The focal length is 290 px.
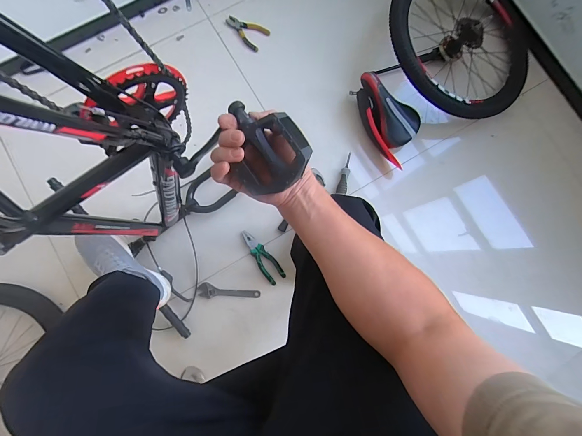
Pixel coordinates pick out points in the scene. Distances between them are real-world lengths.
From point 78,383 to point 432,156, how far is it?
222.7 cm

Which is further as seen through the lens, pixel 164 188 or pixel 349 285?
pixel 164 188

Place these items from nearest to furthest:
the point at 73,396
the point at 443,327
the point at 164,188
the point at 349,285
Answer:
the point at 443,327 < the point at 349,285 < the point at 73,396 < the point at 164,188

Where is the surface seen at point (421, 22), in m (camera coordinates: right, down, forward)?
(0.396, -0.596, 0.890)

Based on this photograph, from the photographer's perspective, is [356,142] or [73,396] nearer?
[73,396]

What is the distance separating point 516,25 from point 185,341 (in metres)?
1.385

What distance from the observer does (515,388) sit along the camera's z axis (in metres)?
0.202

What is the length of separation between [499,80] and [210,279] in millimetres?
1075

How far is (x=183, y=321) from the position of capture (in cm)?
87.1

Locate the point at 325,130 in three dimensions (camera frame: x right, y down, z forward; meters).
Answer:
(0.115, -0.291, 0.974)

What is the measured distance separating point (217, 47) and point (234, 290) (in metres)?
0.809

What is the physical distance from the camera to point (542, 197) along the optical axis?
4.075ft

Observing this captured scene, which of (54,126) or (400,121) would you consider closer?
(54,126)

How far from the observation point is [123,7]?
3.063 ft

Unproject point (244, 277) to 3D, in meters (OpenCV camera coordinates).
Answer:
(-0.143, 0.184, 0.906)

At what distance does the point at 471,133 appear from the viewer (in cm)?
158.4

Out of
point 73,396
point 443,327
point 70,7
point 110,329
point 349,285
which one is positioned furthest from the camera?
point 70,7

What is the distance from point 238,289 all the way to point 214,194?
1.013ft

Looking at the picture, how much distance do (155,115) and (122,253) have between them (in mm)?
438

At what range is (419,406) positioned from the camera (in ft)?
0.909

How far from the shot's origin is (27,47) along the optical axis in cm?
27.8

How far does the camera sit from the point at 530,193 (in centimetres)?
131.1

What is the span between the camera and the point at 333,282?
348 mm
